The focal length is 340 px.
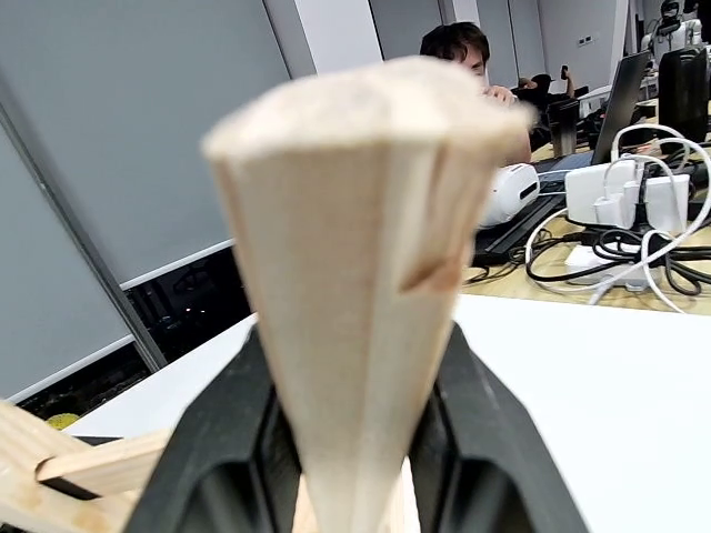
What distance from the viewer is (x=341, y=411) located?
6.2 cm

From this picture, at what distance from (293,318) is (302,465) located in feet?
0.118

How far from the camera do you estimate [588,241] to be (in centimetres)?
40.5

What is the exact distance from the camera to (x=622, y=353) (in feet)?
0.893

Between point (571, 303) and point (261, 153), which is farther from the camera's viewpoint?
point (571, 303)

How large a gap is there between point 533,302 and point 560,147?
3.225ft

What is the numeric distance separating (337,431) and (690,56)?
1.055 m

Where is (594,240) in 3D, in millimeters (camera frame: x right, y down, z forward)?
(264, -51, 373)

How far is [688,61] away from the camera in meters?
0.675

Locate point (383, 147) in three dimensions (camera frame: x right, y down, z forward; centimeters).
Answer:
(0.4, -1.8, 4.3)

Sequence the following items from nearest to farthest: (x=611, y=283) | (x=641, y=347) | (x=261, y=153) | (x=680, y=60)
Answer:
(x=261, y=153), (x=641, y=347), (x=611, y=283), (x=680, y=60)

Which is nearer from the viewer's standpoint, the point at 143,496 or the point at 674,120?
the point at 143,496

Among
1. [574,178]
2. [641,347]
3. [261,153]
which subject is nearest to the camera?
[261,153]

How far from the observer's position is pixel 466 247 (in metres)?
0.053

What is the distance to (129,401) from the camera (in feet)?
1.555

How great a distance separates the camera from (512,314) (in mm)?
364

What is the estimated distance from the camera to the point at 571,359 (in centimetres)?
28.5

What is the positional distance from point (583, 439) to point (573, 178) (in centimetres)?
37.7

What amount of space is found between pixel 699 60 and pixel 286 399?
1.068 metres

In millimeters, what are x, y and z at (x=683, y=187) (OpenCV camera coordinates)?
(360, -109, 365)

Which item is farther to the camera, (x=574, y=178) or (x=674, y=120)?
(x=674, y=120)

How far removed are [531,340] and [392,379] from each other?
30.9 cm

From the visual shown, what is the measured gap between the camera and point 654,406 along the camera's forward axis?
22.5 cm
